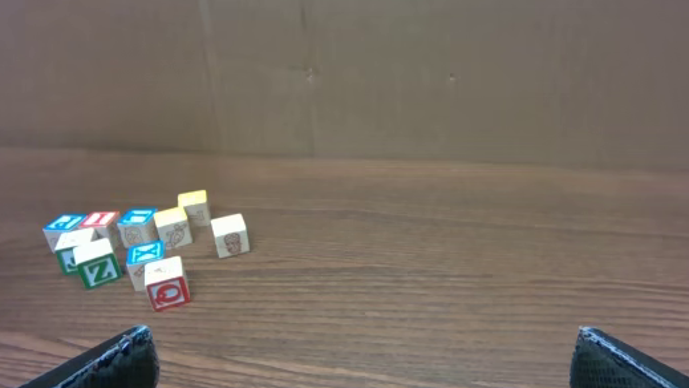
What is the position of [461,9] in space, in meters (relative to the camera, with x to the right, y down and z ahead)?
(0.144, -0.226, 0.522)

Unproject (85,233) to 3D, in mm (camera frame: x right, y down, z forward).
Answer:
(-252, 38, 428)

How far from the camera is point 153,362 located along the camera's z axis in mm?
97

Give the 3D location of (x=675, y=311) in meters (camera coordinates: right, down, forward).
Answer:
(0.268, 0.095, 0.335)

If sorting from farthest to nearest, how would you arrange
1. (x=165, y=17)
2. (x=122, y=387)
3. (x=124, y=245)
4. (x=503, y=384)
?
1. (x=165, y=17)
2. (x=124, y=245)
3. (x=503, y=384)
4. (x=122, y=387)

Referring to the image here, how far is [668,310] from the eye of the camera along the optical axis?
1.106ft

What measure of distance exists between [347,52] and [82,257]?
38.6cm

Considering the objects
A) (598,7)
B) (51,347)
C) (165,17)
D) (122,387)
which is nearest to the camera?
(122,387)

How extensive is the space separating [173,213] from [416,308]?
0.27 m

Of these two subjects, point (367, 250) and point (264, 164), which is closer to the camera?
point (367, 250)

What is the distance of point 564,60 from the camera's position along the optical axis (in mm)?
524

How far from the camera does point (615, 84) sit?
20.64 inches

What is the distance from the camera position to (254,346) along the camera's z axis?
0.33m

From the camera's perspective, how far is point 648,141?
0.55 metres

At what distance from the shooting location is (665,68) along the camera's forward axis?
1.657 ft

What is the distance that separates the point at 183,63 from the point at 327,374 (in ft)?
1.64

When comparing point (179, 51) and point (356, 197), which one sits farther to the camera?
point (179, 51)

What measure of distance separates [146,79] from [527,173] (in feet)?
1.85

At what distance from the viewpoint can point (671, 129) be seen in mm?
536

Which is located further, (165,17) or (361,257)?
(165,17)

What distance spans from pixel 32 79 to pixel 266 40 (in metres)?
0.40

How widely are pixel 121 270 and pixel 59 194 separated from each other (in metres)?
0.24

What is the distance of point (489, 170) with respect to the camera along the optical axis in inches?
22.92
